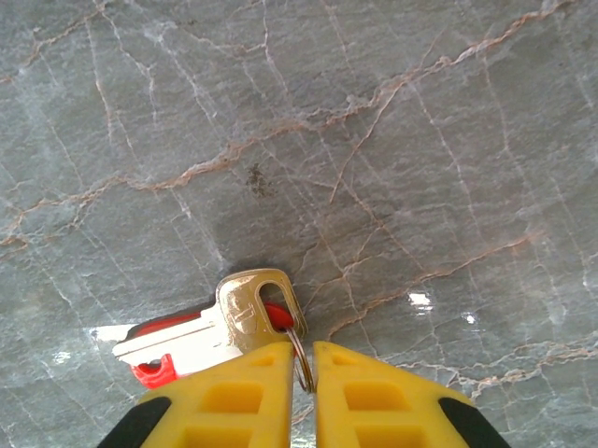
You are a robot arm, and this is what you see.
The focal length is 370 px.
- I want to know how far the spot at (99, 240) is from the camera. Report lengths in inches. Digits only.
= 3.7
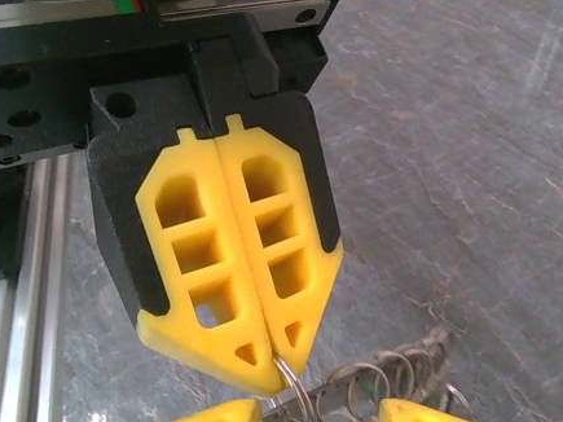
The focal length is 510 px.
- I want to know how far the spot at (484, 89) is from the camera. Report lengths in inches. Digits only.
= 19.5
